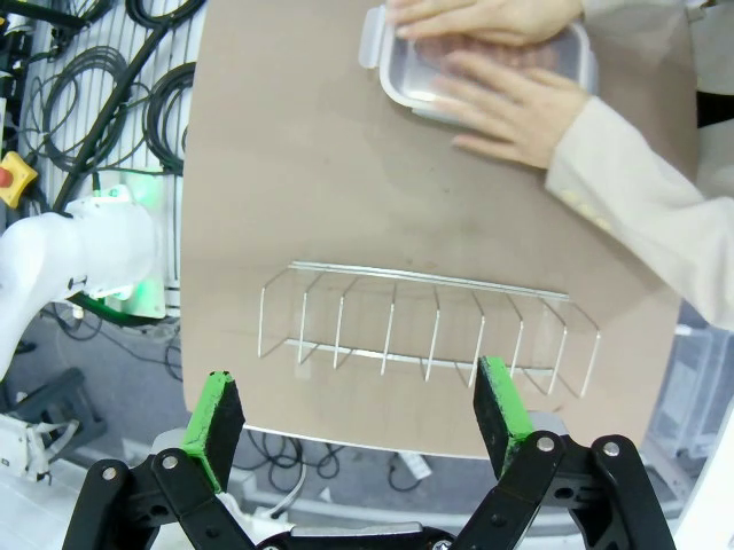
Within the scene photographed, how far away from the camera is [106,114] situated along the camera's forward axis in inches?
21.26

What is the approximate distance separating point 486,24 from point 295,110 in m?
0.212

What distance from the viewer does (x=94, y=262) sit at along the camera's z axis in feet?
1.518

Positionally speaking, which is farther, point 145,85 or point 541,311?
point 145,85

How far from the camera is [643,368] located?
41.4cm

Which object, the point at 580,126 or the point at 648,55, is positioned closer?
the point at 580,126

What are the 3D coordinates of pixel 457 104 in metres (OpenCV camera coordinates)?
(0.079, -0.158, 0.339)

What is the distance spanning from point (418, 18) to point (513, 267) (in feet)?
0.857

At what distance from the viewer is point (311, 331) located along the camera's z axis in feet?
1.465

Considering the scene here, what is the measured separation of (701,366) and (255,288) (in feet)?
4.932

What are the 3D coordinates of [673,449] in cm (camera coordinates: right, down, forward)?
(120.5, 65.0, 122.9)

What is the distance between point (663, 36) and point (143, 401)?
1.895 metres

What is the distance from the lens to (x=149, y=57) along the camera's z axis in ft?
1.768

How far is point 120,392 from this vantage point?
1.514 metres

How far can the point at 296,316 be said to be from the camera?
0.446 m

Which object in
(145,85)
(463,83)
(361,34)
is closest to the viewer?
(463,83)

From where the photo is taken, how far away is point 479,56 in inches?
12.31

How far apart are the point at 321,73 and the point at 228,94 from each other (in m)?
0.107

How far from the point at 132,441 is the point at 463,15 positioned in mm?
1915

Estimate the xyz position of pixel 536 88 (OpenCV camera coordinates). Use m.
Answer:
(0.137, -0.158, 0.293)

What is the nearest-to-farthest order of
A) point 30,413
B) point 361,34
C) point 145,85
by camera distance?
point 361,34 < point 145,85 < point 30,413

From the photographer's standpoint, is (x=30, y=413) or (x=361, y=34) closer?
(x=361, y=34)

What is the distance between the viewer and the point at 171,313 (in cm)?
60.9
